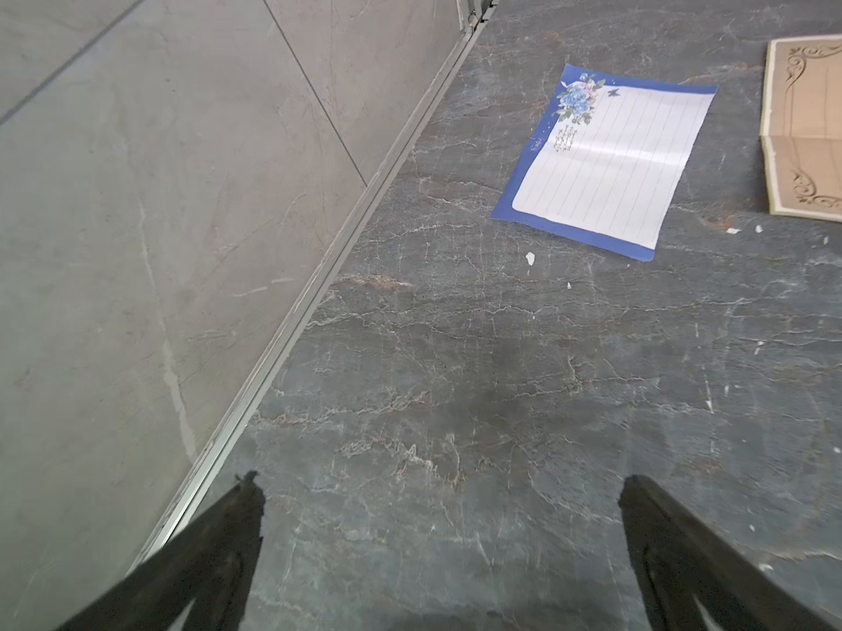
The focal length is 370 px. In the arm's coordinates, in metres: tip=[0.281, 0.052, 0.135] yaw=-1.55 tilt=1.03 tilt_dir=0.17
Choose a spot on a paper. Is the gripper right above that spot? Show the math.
Paper: at (594, 181)
Going straight down, the gripper lands at: (497, 518)
Gap right in the picture: about 0.092 m
Gap up in the picture: about 0.210 m
Picture right, in the arm's axes = (cos(yaw), sin(yaw)) = (cos(-1.55), sin(-1.55)) = (0.021, -1.000)
Picture up, in the arm's axes = (-sin(yaw), cos(yaw)) = (1.000, 0.021)
Move = gap right * picture right + gap up * picture up = 0.092 * (0.021, -1.000) + 0.210 * (1.000, 0.021) = (0.212, -0.088) m
New position = tip + move = (0.281, 0.052) + (0.212, -0.088) = (0.493, -0.036) m
Length of the move = sqrt(0.212^2 + (-0.088)^2) = 0.230 m
Lined up (within 0.02 m)? 0.230 >= 0.02, so no
